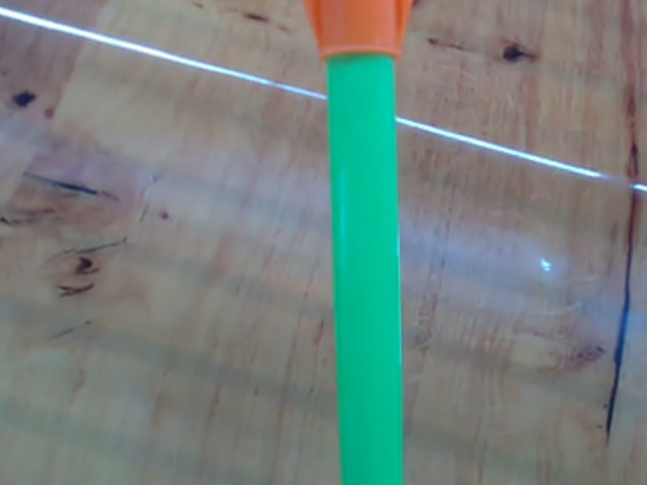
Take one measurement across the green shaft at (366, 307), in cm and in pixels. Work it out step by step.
Actual size: about 1.1 cm
Edges: (334, 309), (398, 307)
Size in pixels = sqrt((398 - 334)^2 + (309 - 307)^2) = 64 px
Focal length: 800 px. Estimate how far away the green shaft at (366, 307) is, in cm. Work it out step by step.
Distance = focal length * actual size / size in pixels = 800 * 1.1 / 64 = 13.8 cm
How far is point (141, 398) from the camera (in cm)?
32.1
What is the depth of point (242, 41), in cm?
38.9
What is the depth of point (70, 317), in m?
0.33
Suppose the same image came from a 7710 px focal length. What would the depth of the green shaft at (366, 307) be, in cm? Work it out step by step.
Distance = focal length * actual size / size in pixels = 7710 * 1.1 / 64 = 132.5 cm
